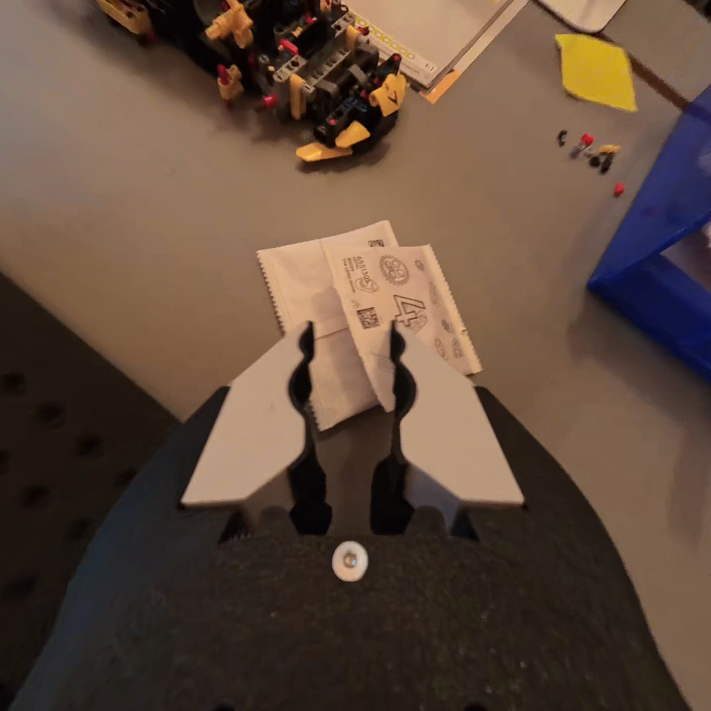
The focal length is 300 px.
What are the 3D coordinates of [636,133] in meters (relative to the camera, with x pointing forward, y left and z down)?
(0.276, -0.260, -0.206)

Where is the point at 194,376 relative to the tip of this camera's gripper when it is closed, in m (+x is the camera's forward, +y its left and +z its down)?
(0.007, 0.085, 0.026)

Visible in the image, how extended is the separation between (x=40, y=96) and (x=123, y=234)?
4.18 inches

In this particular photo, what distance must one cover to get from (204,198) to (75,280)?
8.4cm

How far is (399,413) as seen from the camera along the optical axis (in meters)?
0.134

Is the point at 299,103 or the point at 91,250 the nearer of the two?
the point at 91,250

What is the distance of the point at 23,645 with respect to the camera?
10.8cm

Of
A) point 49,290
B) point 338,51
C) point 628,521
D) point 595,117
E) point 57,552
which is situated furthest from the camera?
point 595,117

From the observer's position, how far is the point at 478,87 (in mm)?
253

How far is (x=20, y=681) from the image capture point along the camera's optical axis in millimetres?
106

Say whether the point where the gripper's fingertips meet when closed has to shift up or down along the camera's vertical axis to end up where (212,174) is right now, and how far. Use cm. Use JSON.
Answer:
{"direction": "up", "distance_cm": 10.0}

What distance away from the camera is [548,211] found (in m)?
0.234

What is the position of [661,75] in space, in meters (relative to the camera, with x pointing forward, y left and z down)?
(0.305, -0.313, -0.287)

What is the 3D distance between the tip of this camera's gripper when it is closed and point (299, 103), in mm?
160

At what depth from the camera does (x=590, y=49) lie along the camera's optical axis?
288 mm

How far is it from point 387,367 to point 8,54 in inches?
11.82

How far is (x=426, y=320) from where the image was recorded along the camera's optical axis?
0.572 ft

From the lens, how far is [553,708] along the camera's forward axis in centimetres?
3.6

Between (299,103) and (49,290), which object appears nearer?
(49,290)

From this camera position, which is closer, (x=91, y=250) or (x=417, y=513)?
(x=417, y=513)

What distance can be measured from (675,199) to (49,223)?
369 millimetres

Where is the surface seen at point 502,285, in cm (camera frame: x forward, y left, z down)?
(21.0, -10.3, -4.9)

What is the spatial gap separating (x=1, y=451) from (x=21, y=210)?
0.131m

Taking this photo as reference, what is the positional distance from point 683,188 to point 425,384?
0.232 m

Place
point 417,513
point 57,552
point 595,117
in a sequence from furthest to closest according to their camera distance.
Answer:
point 595,117 → point 57,552 → point 417,513

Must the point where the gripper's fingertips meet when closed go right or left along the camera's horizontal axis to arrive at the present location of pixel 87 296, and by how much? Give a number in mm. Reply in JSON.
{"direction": "left", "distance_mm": 142}

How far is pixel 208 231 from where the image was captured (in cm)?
18.0
